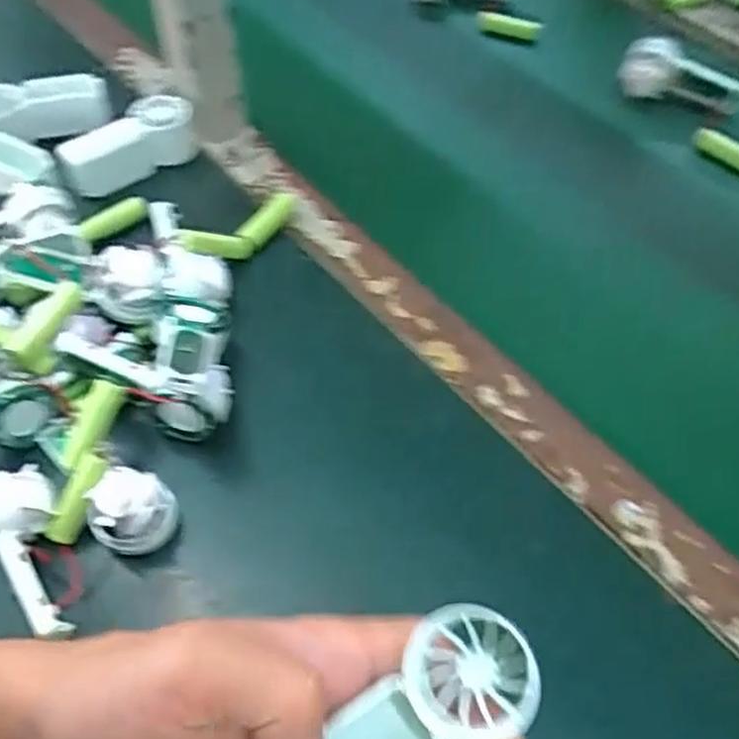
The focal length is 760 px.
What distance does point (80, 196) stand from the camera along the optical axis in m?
0.580

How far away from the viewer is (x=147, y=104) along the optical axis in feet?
1.995

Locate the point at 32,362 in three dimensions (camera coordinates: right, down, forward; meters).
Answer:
(-0.188, -0.004, 0.427)

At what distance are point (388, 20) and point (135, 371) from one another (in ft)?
1.771

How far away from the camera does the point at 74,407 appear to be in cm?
44.1

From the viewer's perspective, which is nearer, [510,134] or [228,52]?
[228,52]

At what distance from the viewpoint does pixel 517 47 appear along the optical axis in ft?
2.359

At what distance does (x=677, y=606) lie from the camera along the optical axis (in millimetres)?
378

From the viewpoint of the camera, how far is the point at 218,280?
0.488 m

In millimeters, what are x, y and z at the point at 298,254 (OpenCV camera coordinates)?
(-50, -81, 546)

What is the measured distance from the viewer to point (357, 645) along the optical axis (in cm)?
24.0

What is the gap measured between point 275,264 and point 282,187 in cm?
8.2

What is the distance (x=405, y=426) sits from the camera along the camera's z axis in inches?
17.01

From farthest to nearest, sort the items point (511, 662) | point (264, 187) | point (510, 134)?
point (510, 134) > point (264, 187) > point (511, 662)

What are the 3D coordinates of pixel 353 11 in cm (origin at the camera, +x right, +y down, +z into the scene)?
(-1.7, -37.1, 81.8)

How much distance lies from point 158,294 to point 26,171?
17.3 centimetres

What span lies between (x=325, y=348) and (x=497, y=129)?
1.167 ft

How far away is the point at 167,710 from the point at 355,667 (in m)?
0.063

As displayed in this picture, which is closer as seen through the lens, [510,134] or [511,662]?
[511,662]

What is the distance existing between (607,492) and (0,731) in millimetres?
315

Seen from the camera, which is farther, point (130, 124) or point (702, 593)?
point (130, 124)

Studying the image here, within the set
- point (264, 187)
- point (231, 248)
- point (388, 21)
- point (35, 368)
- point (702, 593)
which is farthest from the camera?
point (388, 21)

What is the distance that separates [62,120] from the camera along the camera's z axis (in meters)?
0.614
